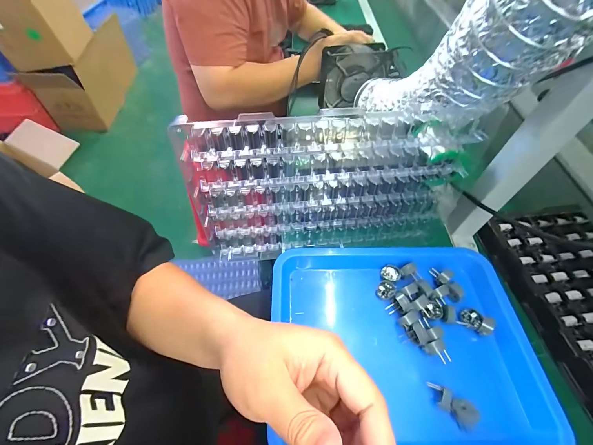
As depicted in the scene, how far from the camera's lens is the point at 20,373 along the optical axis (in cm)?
16.9

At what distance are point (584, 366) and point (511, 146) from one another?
0.988 feet

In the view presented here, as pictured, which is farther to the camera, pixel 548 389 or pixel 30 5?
pixel 30 5

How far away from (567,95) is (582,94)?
0.037 ft

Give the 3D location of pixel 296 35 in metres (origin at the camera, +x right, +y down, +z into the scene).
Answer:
(0.001, -0.708, 1.021)

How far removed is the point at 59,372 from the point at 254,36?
2.351 ft

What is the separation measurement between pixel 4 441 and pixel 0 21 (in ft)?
6.385

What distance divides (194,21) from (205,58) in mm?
71

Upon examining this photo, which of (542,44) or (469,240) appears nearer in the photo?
(542,44)

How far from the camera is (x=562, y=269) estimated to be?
0.440m

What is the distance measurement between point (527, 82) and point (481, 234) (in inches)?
10.49

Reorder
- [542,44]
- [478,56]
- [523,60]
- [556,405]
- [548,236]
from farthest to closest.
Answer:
1. [548,236]
2. [556,405]
3. [478,56]
4. [523,60]
5. [542,44]

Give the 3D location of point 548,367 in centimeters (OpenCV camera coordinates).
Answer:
(35.9, 20.6, 38.4)

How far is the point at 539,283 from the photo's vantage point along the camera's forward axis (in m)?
0.423

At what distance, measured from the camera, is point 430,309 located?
39.3 cm

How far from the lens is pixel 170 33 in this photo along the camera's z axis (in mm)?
624

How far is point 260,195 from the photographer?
375 mm

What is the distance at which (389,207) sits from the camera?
0.417 meters

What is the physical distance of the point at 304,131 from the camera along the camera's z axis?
0.992 feet

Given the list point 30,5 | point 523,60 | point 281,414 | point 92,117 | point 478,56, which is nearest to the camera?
point 281,414

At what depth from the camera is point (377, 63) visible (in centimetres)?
61.2

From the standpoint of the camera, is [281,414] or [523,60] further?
[523,60]

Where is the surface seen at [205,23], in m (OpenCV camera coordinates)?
(-0.186, -0.407, 0.552)
